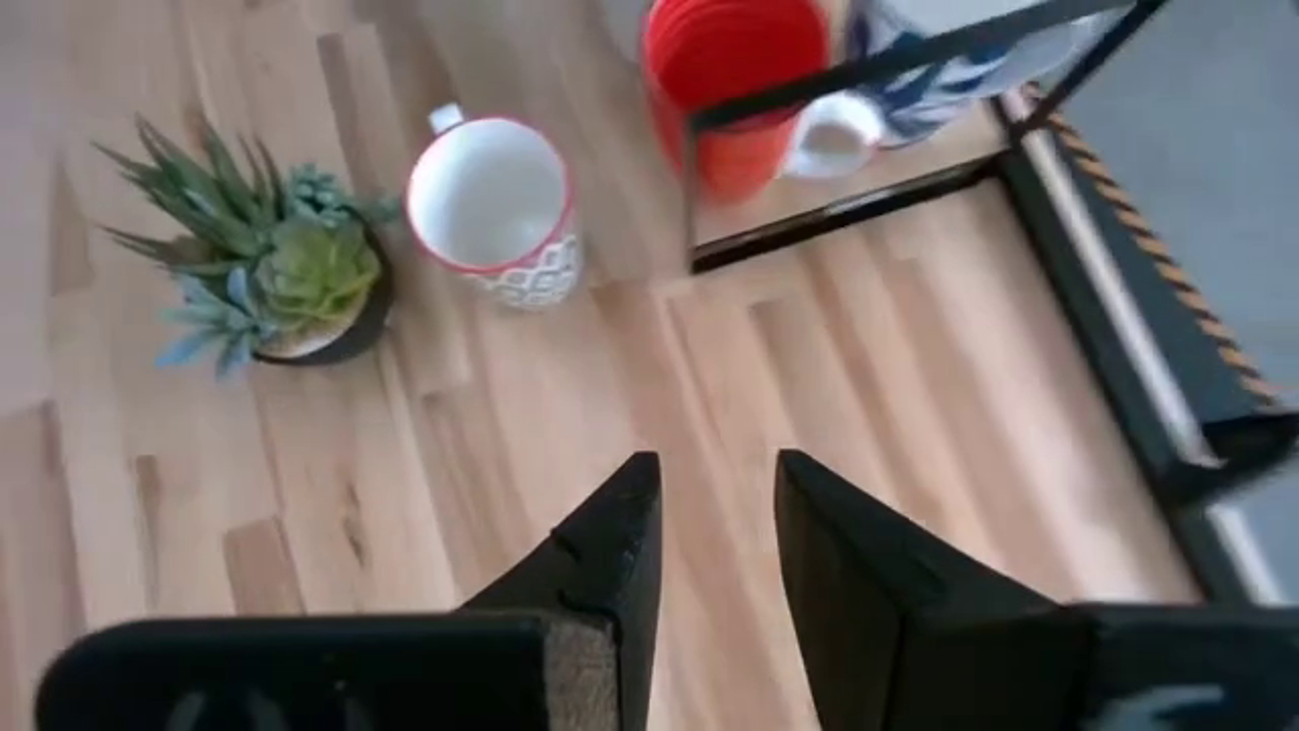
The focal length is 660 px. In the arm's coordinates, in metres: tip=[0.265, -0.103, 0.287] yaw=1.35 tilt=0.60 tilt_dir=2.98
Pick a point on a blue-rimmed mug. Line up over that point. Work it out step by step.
Blue-rimmed mug: pixel (926, 94)
Spot straight below the gripper: (700, 512)
Offset right in the picture ~ 0.103 m
Offset up in the picture ~ 0.181 m
Picture right, in the arm's axes = (cos(yaw), sin(yaw)) = (cos(1.35), sin(1.35)) = (0.219, 0.976)
Picture up, in the arm's axes = (-sin(yaw), cos(yaw)) = (-0.976, 0.219)
Move = offset right * picture right + offset up * picture up = 0.103 * (0.219, 0.976) + 0.181 * (-0.976, 0.219) = (-0.154, 0.140) m
New position = tip + move = (0.265, -0.103) + (-0.154, 0.140) = (0.111, 0.037) m
Distance to move = sqrt((-0.154)**2 + 0.140**2) = 0.208 m
Lined up to begin with (within 0.02 m)? 0.208 >= 0.02, so no
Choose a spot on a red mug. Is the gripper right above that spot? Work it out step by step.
Red mug: pixel (727, 47)
Spot straight below the gripper: (700, 512)
Offset right in the picture ~ 0.016 m
Offset up in the picture ~ 0.232 m
Picture right, in the arm's axes = (cos(yaw), sin(yaw)) = (cos(1.35), sin(1.35)) = (0.219, 0.976)
Picture up, in the arm's axes = (-sin(yaw), cos(yaw)) = (-0.976, 0.219)
Move = offset right * picture right + offset up * picture up = 0.016 * (0.219, 0.976) + 0.232 * (-0.976, 0.219) = (-0.223, 0.066) m
New position = tip + move = (0.265, -0.103) + (-0.223, 0.066) = (0.042, -0.037) m
Distance to move = sqrt((-0.223)**2 + 0.066**2) = 0.233 m
Lined up (within 0.02 m)? 0.233 >= 0.02, so no
